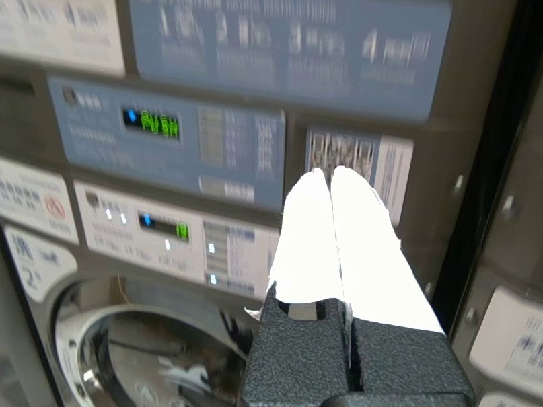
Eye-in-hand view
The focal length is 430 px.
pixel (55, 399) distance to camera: 1039 mm
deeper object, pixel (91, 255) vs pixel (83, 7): pixel (91, 255)
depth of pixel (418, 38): 341 mm
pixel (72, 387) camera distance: 865 mm
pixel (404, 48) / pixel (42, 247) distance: 590 mm
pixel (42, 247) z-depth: 676 mm
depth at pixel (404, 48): 347 mm
